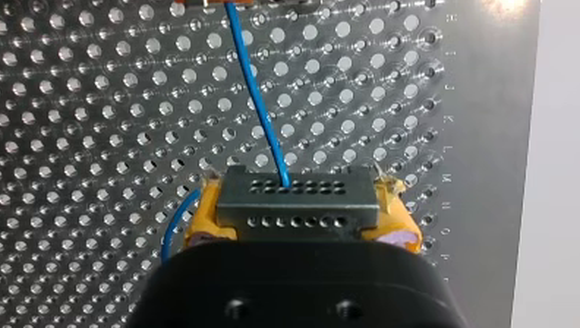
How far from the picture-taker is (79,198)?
1.079 ft

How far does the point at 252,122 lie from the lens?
292 millimetres

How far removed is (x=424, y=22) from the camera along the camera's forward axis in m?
0.26

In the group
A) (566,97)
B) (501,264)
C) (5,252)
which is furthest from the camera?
(5,252)

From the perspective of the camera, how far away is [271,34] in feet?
0.88

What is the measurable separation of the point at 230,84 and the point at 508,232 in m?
0.21

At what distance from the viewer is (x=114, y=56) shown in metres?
0.29

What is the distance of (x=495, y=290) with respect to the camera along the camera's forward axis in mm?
315

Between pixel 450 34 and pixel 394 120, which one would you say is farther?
pixel 394 120

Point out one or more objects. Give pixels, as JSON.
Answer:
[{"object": "connector", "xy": [295, 188]}, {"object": "blue cable", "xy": [258, 104]}]

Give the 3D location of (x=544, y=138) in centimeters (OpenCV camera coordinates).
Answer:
(16.7, -1.7, 28.7)

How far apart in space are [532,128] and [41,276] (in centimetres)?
38.2

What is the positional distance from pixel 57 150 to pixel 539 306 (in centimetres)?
37.4

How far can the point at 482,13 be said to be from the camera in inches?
9.97

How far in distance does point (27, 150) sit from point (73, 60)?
0.08m

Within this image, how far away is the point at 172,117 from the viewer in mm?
296

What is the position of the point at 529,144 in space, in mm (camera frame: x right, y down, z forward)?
(158, -13, 288)

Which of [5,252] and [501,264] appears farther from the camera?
[5,252]
